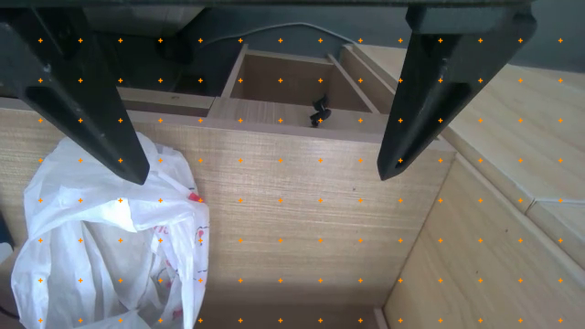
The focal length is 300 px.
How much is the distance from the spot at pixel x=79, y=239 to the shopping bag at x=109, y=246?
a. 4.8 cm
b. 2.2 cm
a.
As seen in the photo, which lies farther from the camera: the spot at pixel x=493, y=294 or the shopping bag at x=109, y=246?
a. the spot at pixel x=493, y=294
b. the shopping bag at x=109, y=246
b.
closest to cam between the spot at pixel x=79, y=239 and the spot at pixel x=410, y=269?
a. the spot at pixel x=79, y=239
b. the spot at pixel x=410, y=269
a.
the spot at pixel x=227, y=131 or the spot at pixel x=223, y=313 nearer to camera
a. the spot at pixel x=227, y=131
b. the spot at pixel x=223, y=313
a.
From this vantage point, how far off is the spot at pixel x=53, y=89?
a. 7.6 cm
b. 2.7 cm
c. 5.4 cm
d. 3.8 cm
a.
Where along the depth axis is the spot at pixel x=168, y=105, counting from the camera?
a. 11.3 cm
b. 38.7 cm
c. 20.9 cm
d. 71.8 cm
b.
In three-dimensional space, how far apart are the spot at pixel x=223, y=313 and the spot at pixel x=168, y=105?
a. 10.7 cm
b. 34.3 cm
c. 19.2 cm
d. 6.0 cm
b.
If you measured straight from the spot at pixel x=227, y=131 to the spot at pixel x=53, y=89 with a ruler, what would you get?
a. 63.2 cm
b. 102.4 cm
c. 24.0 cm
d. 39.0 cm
c.
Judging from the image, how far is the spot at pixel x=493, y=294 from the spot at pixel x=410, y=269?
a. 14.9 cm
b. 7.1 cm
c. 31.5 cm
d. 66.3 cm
a.
